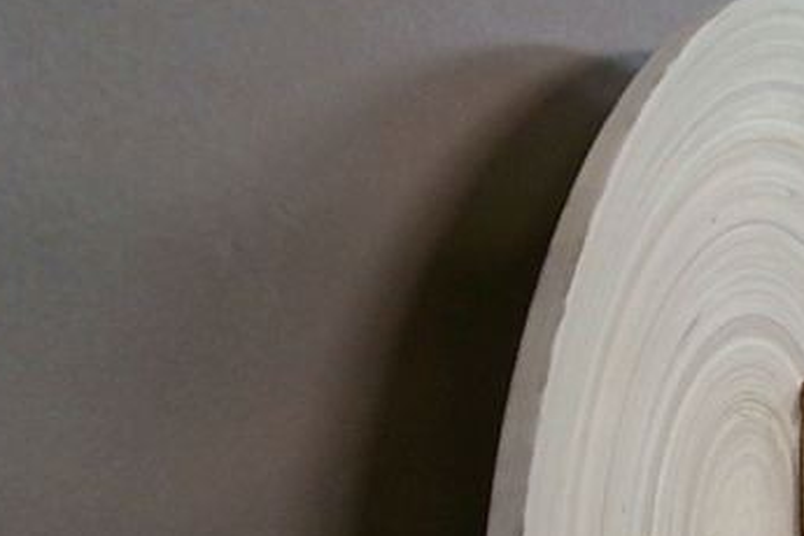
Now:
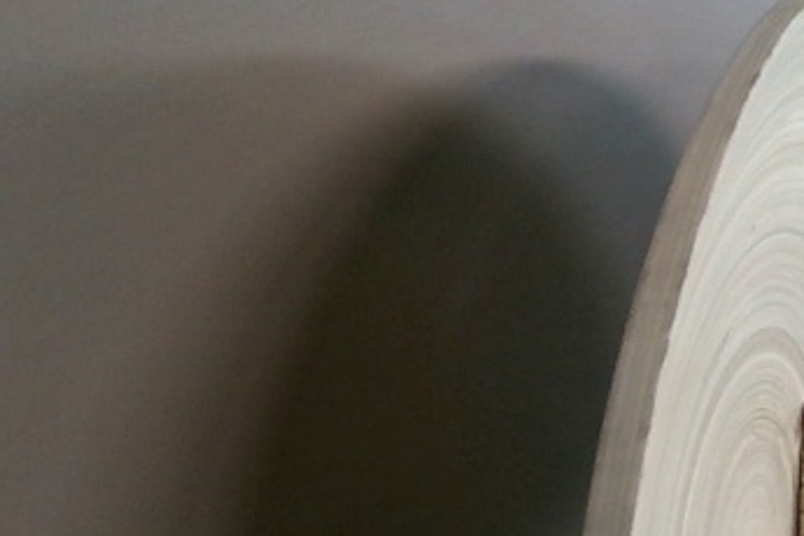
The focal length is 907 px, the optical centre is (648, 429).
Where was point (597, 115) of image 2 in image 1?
hidden
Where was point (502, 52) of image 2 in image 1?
hidden
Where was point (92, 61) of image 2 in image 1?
[455, 27]
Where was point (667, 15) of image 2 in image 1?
out of view
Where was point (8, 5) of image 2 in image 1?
out of view
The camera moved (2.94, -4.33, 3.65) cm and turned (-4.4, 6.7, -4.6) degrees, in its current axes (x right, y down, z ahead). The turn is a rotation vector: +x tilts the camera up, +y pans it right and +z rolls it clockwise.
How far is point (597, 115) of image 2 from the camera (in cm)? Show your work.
Same point in image 1: hidden, so can't triangulate
Depth by eye: about 26.5 cm
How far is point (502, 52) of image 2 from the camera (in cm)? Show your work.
Same point in image 1: hidden, so can't triangulate
Depth by eye: about 21.8 cm
